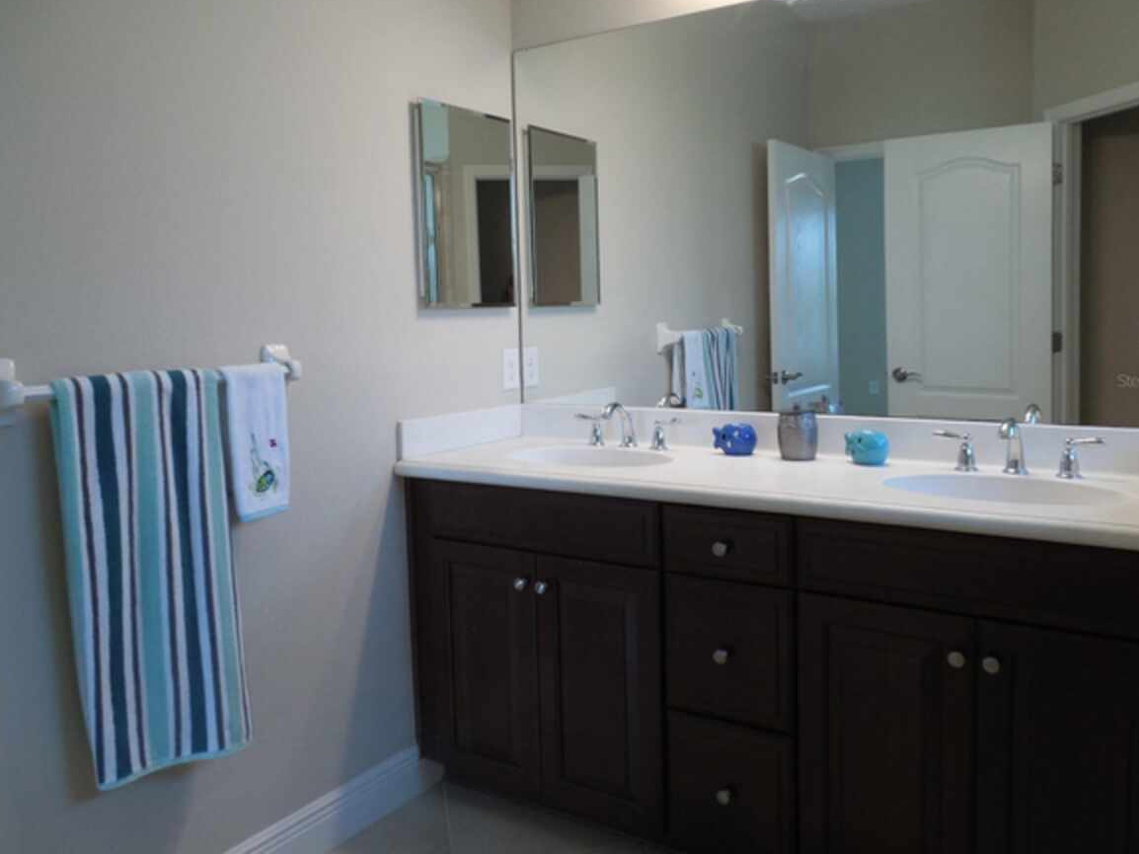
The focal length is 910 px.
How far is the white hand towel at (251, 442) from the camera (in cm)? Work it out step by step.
Opposite edges: (253, 364), (263, 517)
Actual size: about 32.6 cm
Size in pixels = sqrt((263 - 253)^2 + (517 - 364)^2) = 153 px
Depth = focal length * actual size / size in pixels = 910 * 32.6 / 153 = 193.9 cm
